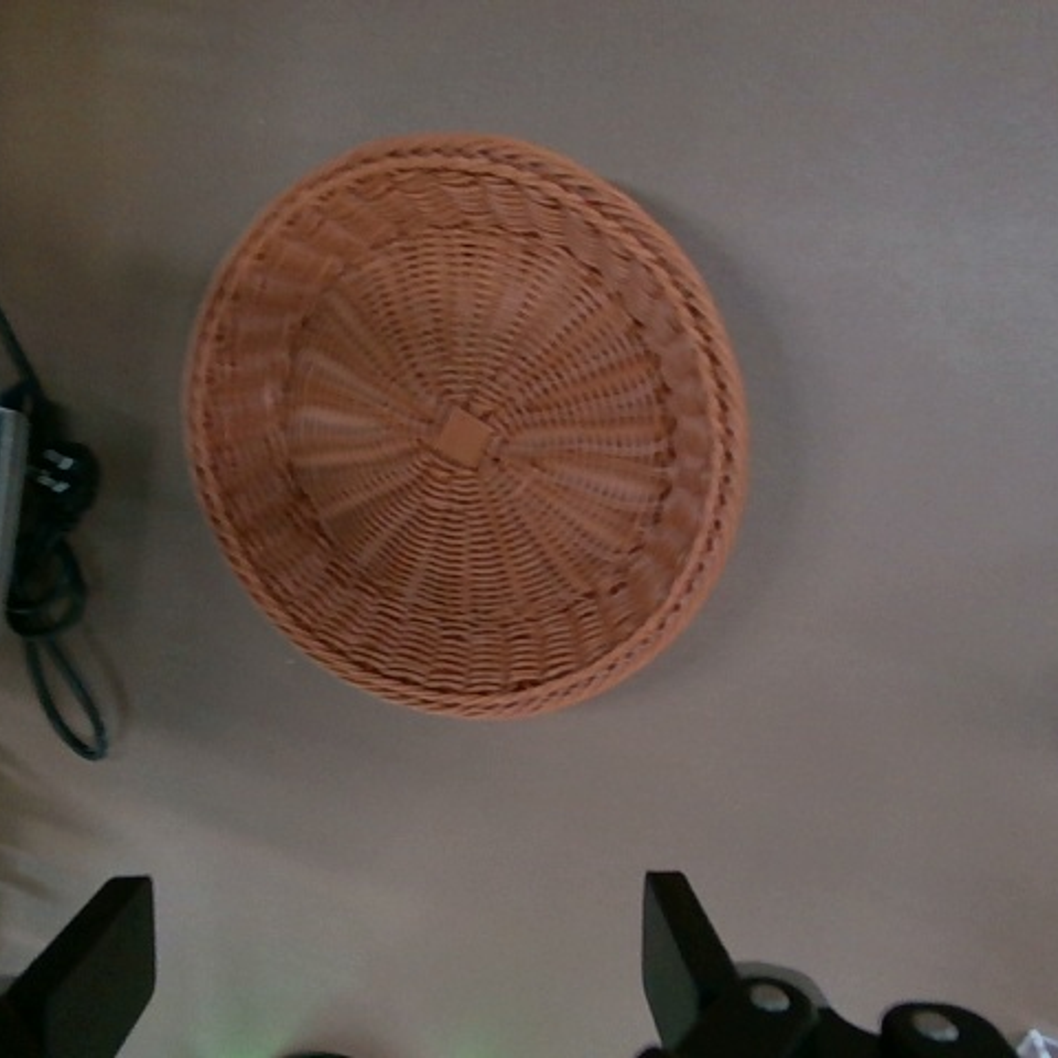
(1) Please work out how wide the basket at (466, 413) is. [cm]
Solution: 28.6 cm.
